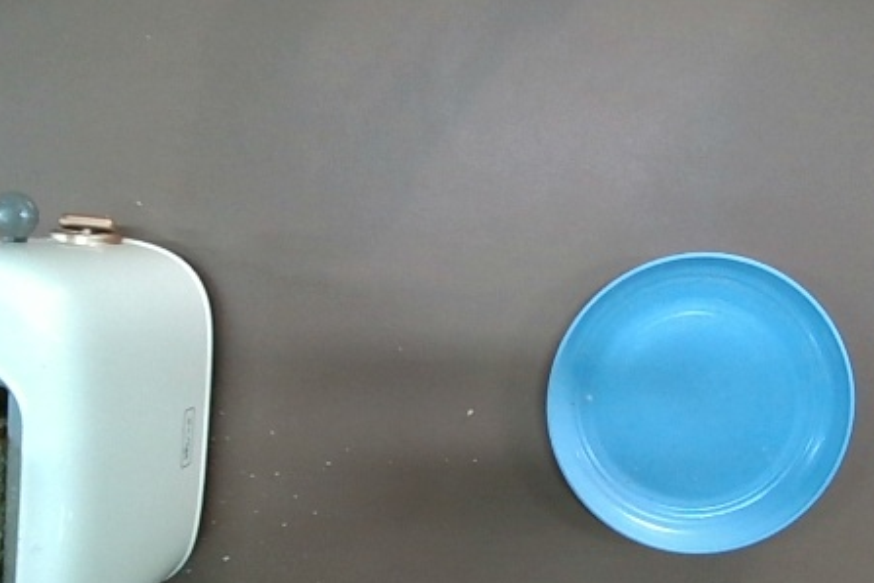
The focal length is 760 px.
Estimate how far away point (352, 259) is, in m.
0.502
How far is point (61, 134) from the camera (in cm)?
49.1
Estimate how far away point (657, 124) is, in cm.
49.4
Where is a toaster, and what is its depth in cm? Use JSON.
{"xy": [73, 331], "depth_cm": 35.3}
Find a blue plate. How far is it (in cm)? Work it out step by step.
Location: (699, 400)
Opposite edges: (548, 403), (853, 403)
Span in pixels = 853 - 548 = 305 px
Physical span ≈ 19.8 cm
Distance from the camera = focal length · physical span / span in pixels = 760 · 19.8 / 305 = 49.3 cm
